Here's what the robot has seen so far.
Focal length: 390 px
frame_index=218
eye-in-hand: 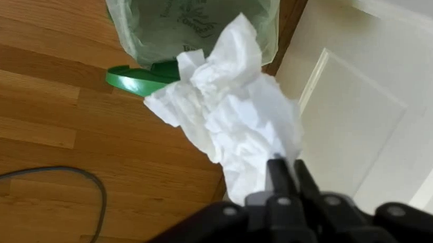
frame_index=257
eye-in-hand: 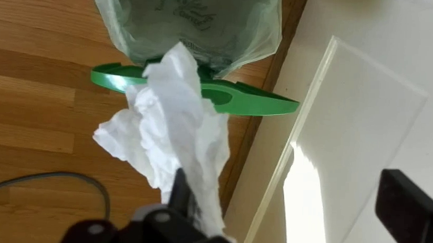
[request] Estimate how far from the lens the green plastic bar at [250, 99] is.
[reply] ~18.2 inches.
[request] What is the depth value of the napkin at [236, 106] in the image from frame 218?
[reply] ~7.0 inches.
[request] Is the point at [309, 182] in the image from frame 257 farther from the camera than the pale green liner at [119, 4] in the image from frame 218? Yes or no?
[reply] Yes.
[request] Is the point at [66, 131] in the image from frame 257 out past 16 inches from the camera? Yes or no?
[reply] Yes.
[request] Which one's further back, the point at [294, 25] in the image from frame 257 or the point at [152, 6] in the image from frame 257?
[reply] The point at [294, 25] in the image from frame 257.
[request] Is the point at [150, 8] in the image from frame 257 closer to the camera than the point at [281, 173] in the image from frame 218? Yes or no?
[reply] No.
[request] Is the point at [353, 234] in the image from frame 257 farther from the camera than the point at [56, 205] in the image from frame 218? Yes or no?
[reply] No.
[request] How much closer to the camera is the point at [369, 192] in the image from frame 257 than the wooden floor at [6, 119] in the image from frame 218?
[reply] 10.6 inches.
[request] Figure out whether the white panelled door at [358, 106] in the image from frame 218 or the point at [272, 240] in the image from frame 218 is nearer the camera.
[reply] The point at [272, 240] in the image from frame 218.
